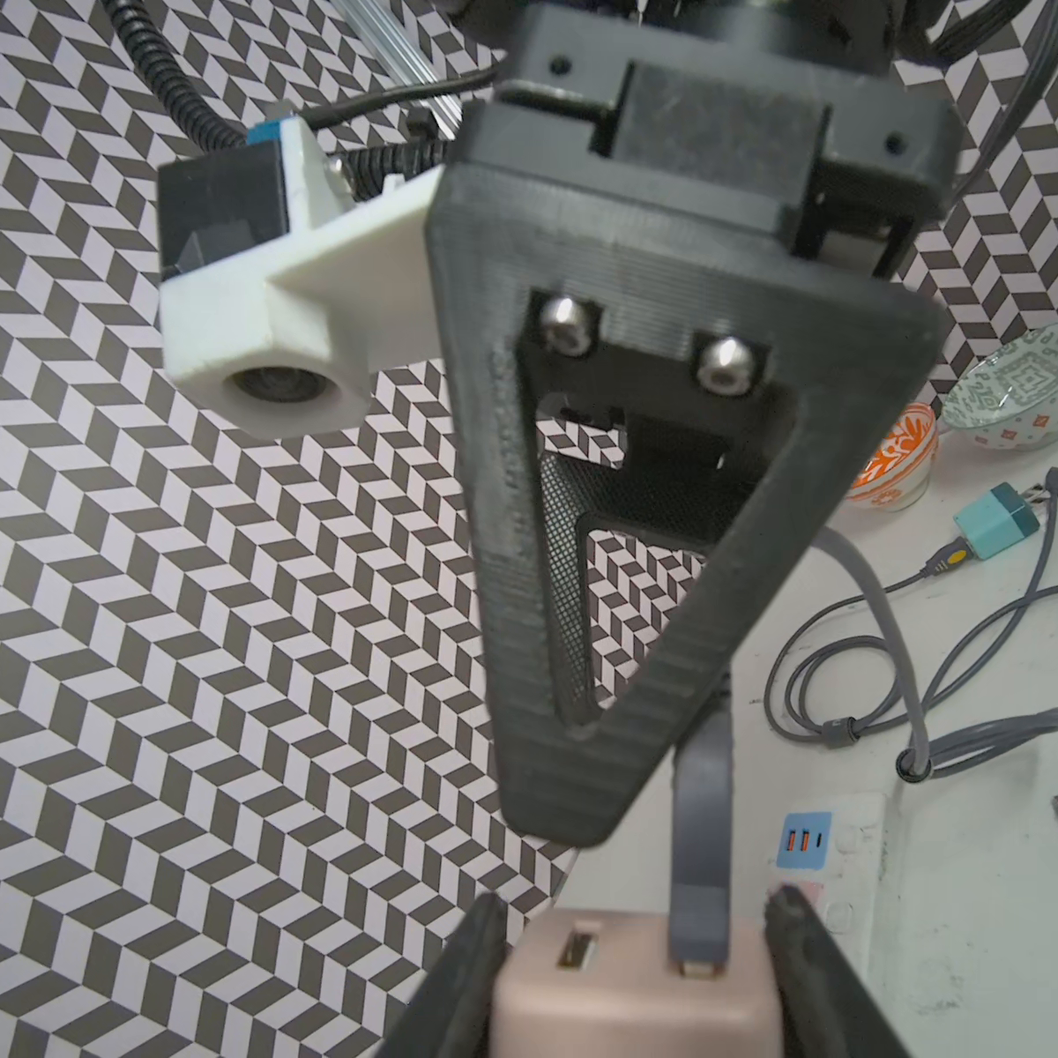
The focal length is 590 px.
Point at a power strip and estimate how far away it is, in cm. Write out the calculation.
Position in the image: (830, 843)
Opposite edges: (771, 869), (879, 886)
Apparent span = sqrt((879 - 771)**2 + (886 - 869)**2) = 109 px
True span ~ 7.2 cm
Depth = focal length * true span / apparent span = 590 * 7.2 / 109 = 39.0 cm
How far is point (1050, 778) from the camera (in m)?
0.317
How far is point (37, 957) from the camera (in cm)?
37.0
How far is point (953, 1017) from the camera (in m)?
0.276
